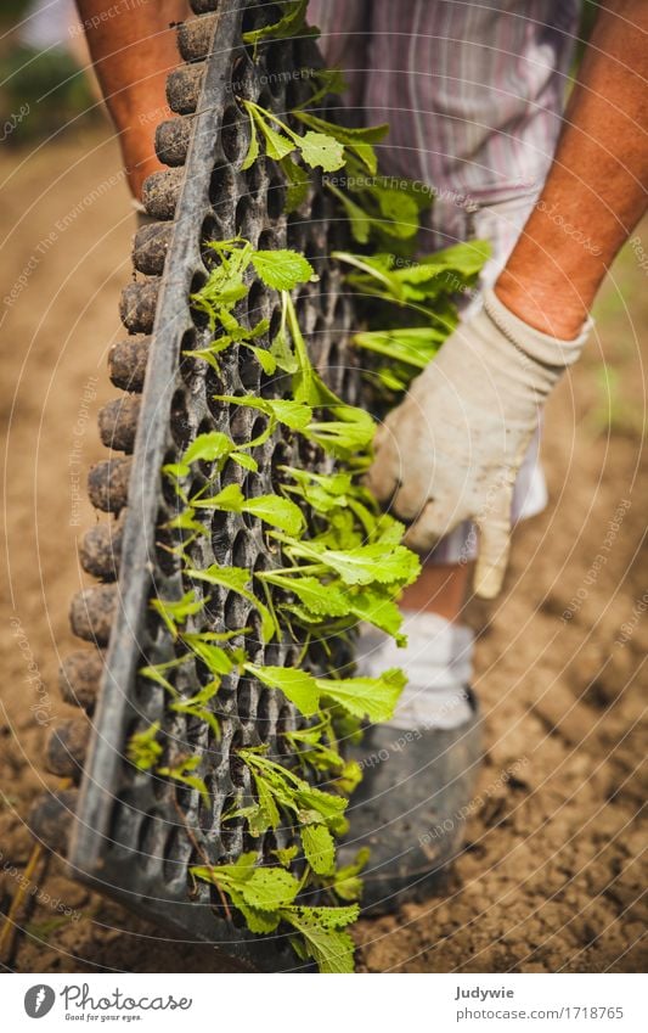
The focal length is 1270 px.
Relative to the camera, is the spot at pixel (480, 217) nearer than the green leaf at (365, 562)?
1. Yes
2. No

2. No

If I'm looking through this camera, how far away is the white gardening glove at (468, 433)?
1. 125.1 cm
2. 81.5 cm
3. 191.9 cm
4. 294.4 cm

2. 81.5 cm

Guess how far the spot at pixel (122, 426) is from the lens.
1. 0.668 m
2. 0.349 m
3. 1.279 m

1. 0.668 m

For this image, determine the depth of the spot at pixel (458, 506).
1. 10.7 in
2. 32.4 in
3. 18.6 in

2. 32.4 in

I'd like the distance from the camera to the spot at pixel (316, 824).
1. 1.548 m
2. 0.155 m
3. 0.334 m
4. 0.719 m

4. 0.719 m

